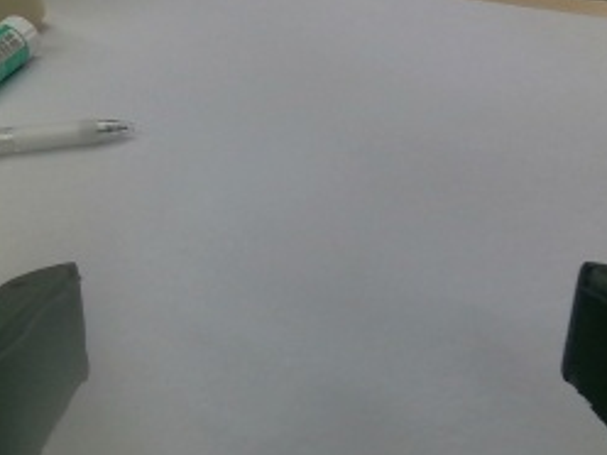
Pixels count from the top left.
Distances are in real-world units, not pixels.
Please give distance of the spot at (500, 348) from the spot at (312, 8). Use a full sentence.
The Euclidean distance from the spot at (500, 348) to the spot at (312, 8) measures 29.4 cm.
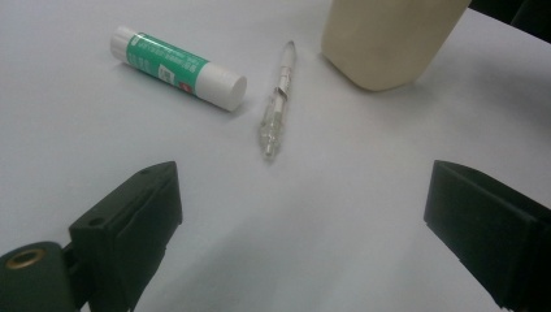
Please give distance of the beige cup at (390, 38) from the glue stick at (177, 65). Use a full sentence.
The Euclidean distance from the beige cup at (390, 38) to the glue stick at (177, 65) measures 15.0 cm.
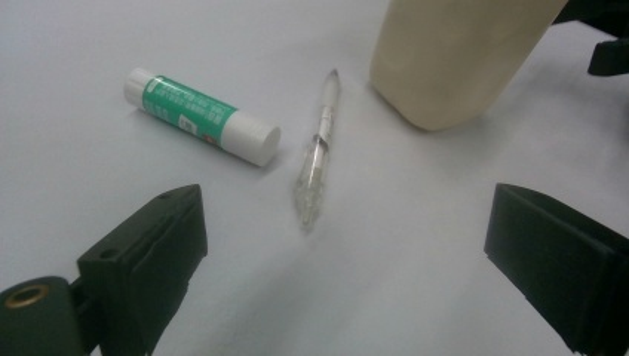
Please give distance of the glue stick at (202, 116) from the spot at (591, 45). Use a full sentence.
The Euclidean distance from the glue stick at (202, 116) to the spot at (591, 45) measures 46.9 cm.
